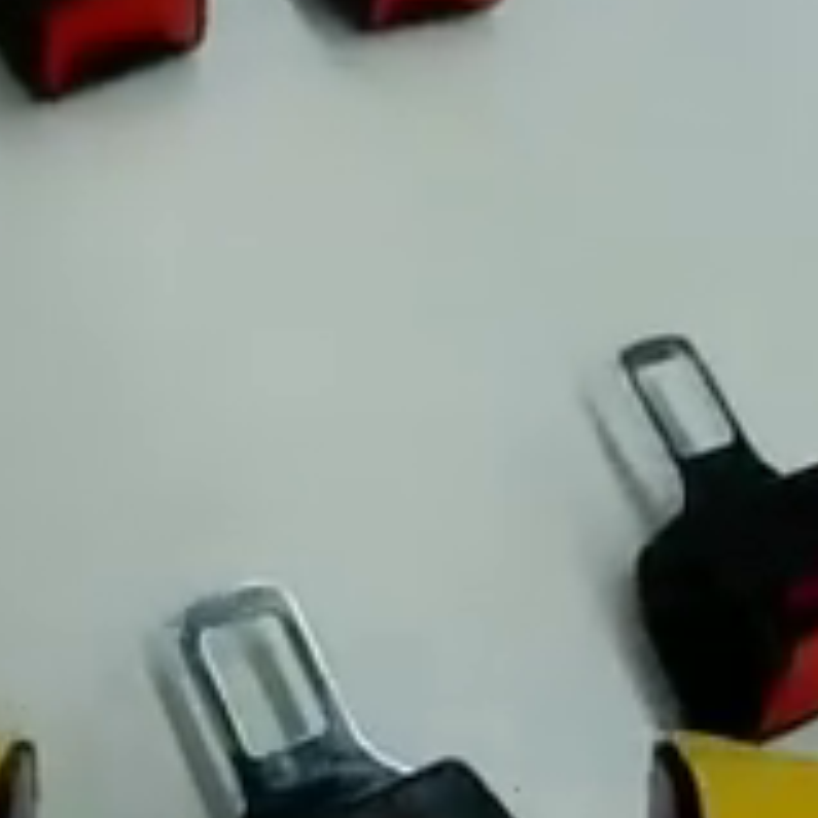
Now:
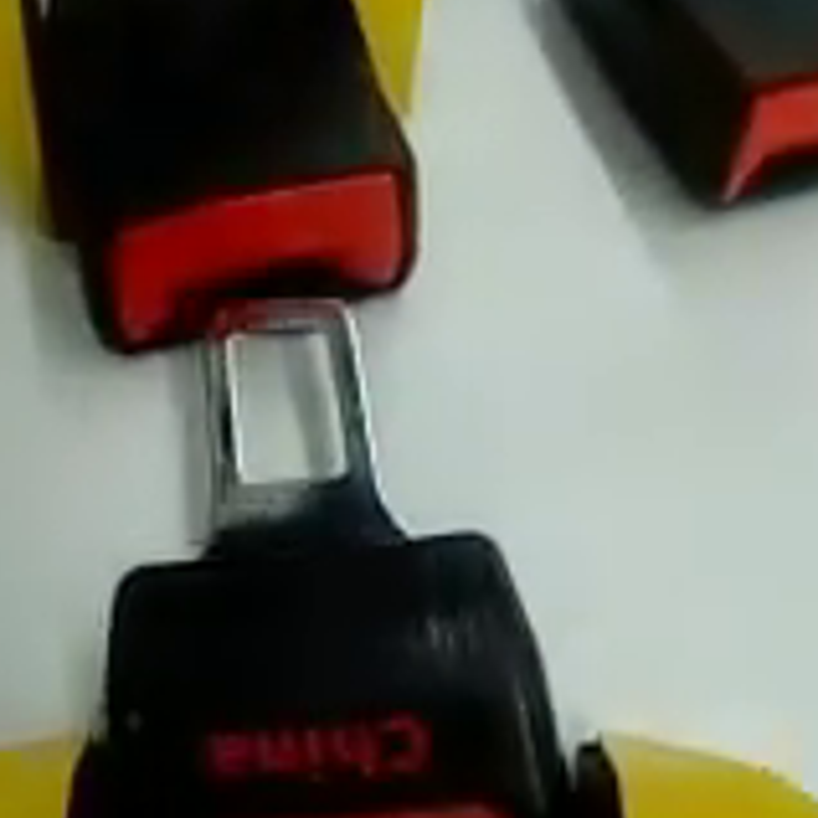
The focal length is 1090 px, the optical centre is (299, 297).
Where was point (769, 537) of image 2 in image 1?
[401, 207]
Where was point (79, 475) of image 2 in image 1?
out of view
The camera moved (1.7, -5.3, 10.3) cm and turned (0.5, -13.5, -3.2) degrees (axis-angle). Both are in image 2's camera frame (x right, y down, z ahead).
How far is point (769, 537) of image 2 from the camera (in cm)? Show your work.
Same point in image 1: (401, 207)
Lens distortion: too large to triangulate
Estimated depth ≈ 15.2 cm
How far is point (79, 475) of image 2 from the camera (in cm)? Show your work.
Same point in image 1: out of view, so can't triangulate
Estimated depth ≈ 16.0 cm
